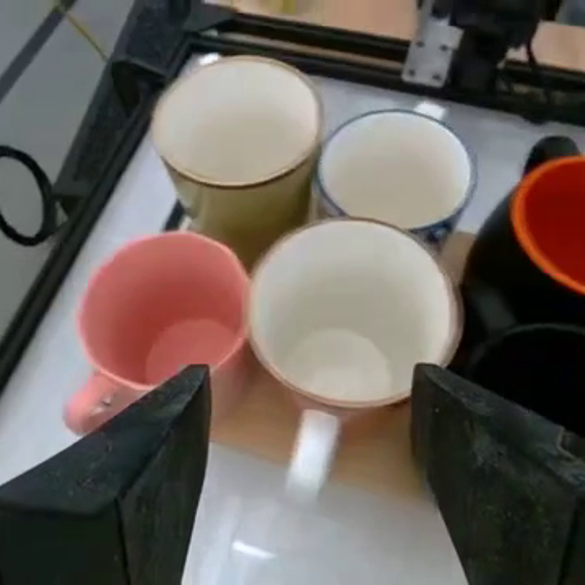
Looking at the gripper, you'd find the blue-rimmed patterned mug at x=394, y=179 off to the right in this shot.
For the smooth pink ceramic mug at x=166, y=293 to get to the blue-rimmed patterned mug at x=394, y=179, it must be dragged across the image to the right.
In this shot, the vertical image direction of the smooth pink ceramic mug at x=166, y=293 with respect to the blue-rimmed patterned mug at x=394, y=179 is down.
